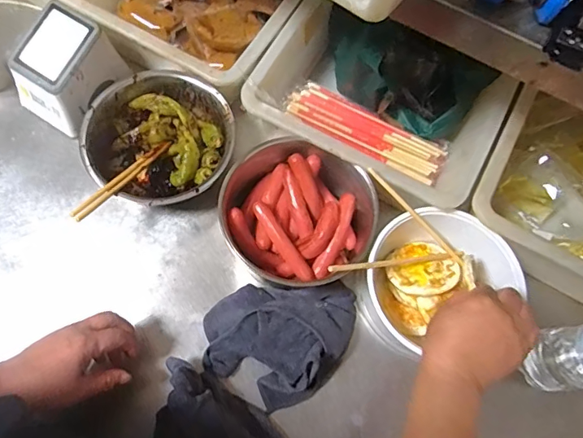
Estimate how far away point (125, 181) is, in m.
0.56
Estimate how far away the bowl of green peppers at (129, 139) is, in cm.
60.9
